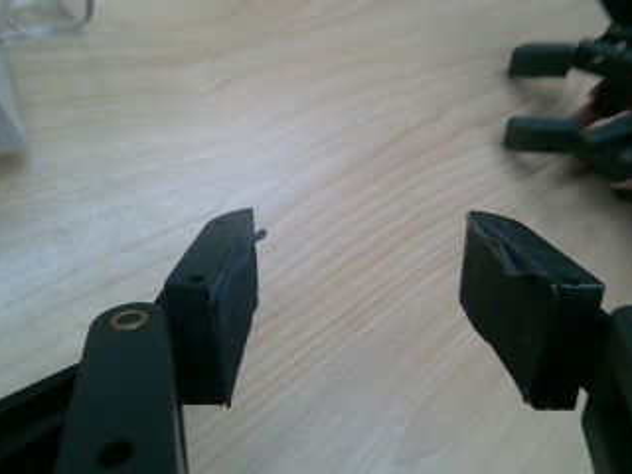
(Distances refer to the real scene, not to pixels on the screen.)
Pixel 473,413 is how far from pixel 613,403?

153 millimetres

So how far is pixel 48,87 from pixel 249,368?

128 millimetres

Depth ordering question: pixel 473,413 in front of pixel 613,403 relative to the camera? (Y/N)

N

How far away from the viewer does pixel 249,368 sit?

161 millimetres

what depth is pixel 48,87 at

157 millimetres

